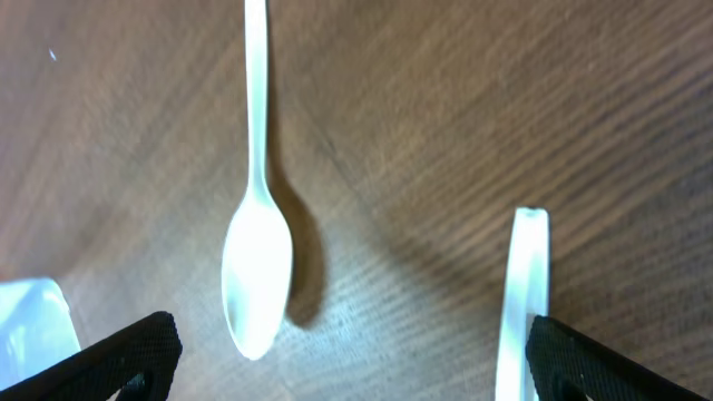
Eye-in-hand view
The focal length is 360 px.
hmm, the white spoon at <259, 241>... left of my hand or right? Left
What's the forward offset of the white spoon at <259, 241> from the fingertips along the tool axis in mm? Approximately 51 millimeters
